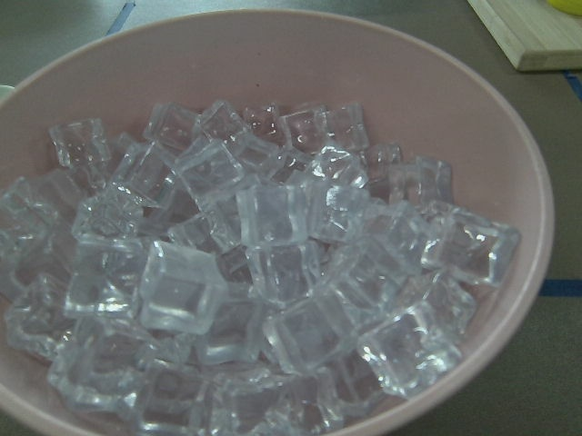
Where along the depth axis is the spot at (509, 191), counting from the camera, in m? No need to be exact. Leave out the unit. 0.14
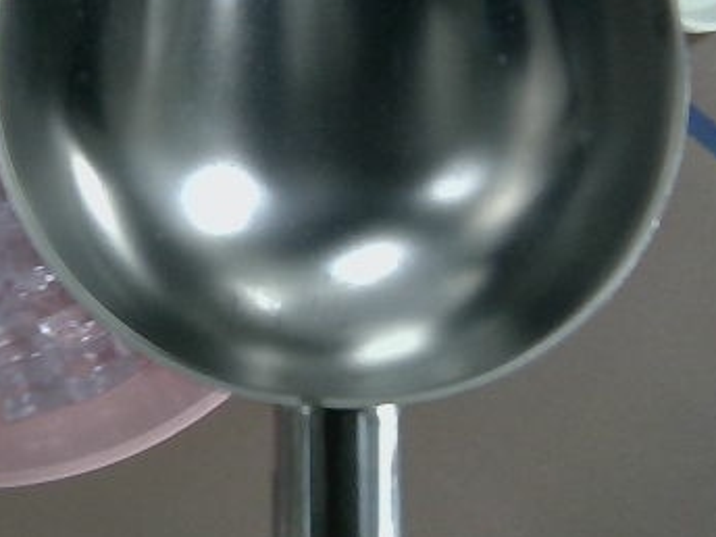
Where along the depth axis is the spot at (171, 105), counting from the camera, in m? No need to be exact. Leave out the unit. 0.14
